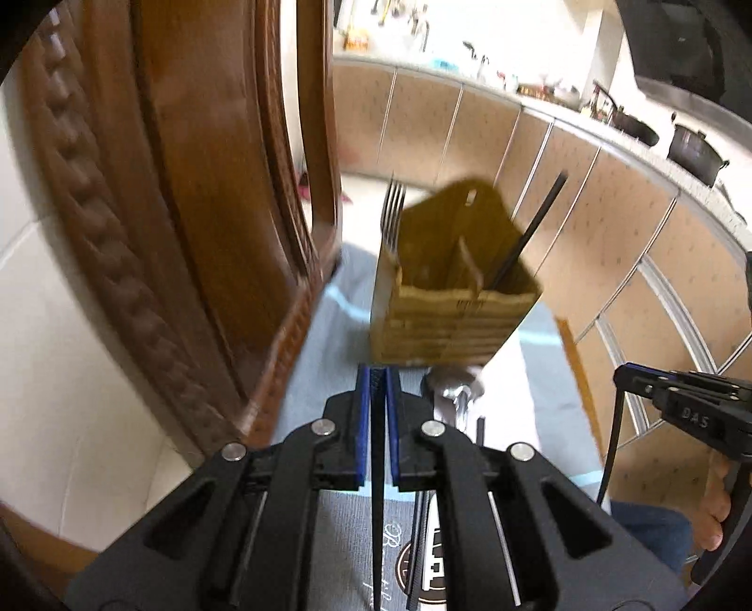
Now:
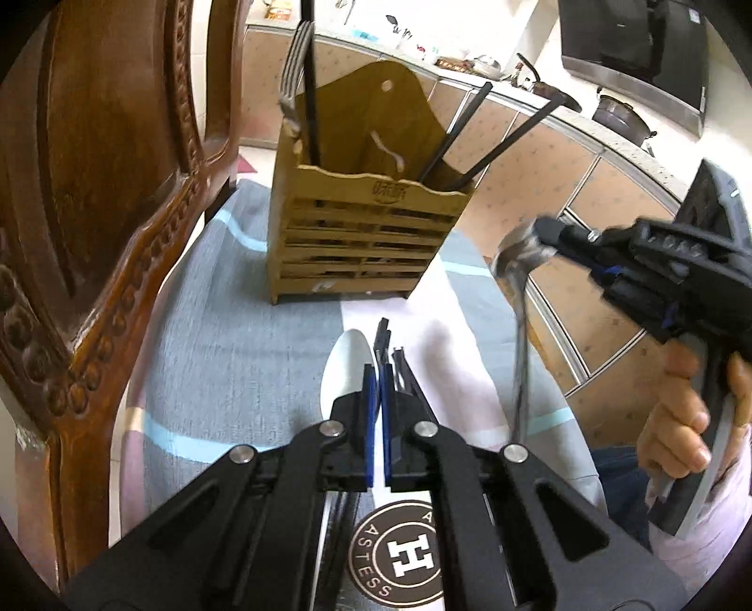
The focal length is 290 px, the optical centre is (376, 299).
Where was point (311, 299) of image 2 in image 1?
[404, 368]
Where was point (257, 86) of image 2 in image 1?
[346, 117]
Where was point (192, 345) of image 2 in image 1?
[309, 403]
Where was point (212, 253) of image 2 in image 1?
[323, 327]
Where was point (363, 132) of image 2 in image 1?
[451, 240]
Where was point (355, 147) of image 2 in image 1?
[445, 250]
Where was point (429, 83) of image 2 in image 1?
[513, 114]
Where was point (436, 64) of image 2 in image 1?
[517, 91]
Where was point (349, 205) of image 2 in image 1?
[438, 314]
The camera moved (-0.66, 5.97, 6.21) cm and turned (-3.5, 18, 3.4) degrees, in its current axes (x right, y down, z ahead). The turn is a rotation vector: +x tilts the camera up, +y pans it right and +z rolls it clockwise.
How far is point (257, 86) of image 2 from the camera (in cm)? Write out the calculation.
Match in image 1: (346, 117)
Lens distortion: too large to triangulate
Depth ~ 117.7 cm
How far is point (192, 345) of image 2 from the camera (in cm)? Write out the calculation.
Match in image 1: (309, 403)
Lens distortion: too large to triangulate
Depth ~ 18.0 cm
